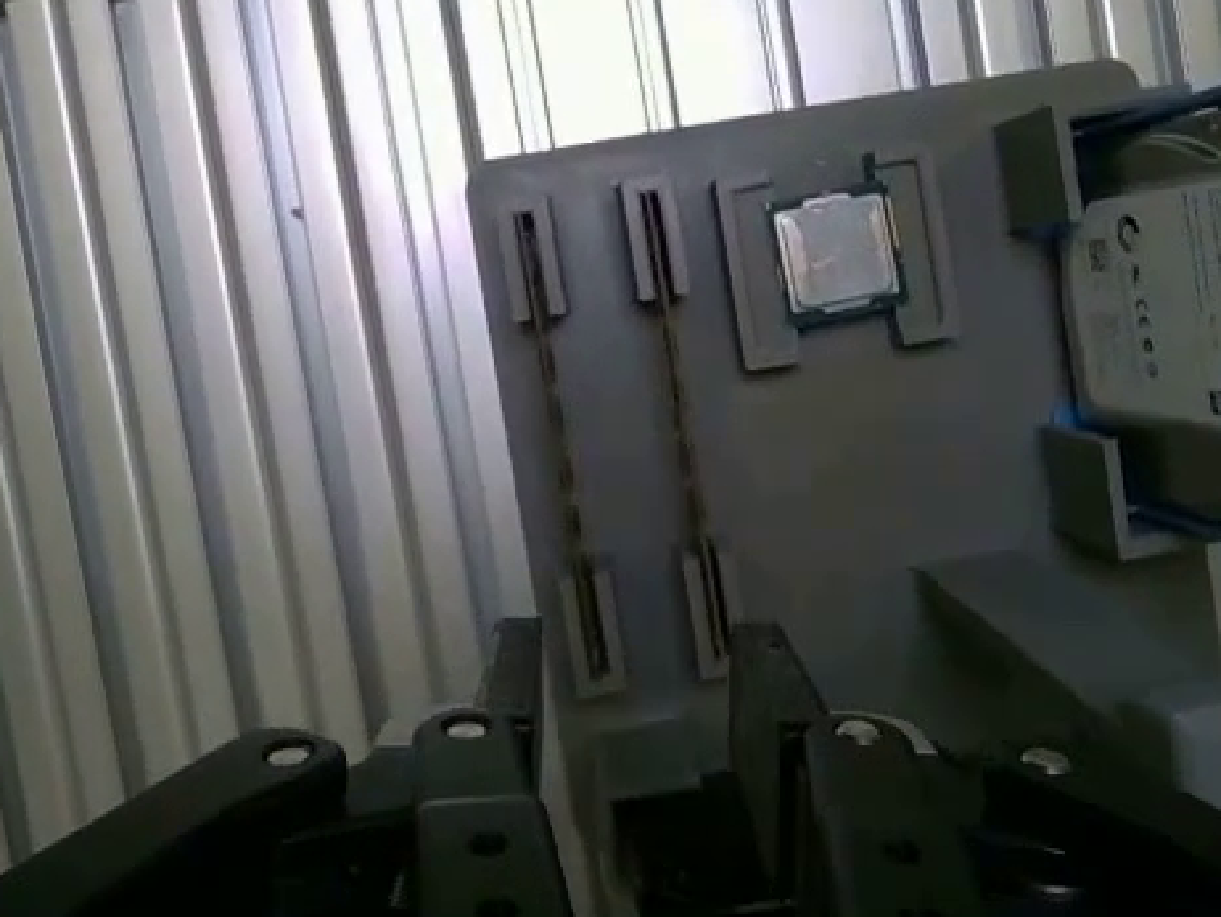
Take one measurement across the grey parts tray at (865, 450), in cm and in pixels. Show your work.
Actual size ≈ 16.9 cm
Opposite edges: (517, 478), (1065, 390)
Size in the image = √((1065 − 517)² + (478 − 390)²) = 555 px
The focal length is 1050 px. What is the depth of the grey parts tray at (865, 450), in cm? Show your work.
Distance = focal length × actual size / size in the image = 1050 × 16.9 / 555 = 32.0 cm
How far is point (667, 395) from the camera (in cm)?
31.6
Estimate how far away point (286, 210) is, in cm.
32.2
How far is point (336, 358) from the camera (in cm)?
32.2
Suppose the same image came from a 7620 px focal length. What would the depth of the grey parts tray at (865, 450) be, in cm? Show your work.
Distance = focal length × actual size / size in the image = 7620 × 16.9 / 555 = 232.0 cm
